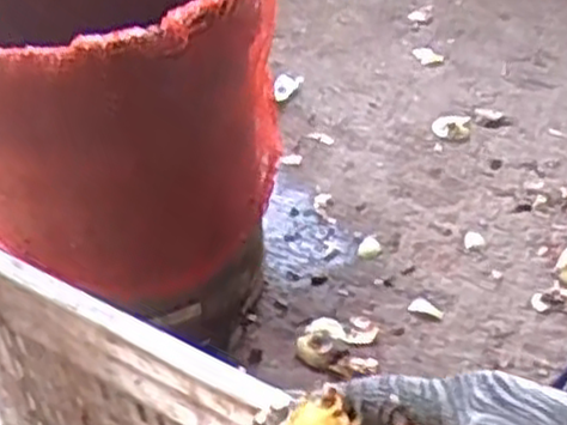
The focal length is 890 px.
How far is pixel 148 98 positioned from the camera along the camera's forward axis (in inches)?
28.40

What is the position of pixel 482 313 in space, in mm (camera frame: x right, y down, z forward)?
(210, 106, 936)

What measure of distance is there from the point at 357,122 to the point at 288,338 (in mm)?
395

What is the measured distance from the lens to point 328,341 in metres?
0.92

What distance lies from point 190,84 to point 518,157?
0.54 m

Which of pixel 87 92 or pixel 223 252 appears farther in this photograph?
pixel 223 252

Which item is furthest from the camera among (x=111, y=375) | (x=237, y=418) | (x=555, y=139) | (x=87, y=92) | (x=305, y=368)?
(x=555, y=139)

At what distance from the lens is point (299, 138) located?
119.3 cm

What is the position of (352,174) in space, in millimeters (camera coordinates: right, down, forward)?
(87, -49, 1126)

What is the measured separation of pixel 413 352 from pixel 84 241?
1.137ft

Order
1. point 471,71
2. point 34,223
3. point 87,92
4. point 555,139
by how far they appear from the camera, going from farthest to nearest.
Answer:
1. point 471,71
2. point 555,139
3. point 34,223
4. point 87,92

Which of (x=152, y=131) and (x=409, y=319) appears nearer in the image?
(x=152, y=131)

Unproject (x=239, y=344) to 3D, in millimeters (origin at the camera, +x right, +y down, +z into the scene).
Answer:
(-45, 136, 922)

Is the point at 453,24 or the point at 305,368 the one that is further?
the point at 453,24

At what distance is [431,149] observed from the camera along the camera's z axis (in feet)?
3.79

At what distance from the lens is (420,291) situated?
959mm

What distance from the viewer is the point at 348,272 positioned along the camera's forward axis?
39.23 inches

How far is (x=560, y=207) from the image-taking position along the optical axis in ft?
3.44

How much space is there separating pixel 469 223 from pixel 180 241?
378 millimetres

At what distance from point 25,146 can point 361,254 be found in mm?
433

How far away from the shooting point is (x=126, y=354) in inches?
22.30

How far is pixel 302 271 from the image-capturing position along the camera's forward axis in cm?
100.2

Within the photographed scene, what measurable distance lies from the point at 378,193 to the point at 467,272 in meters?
0.17
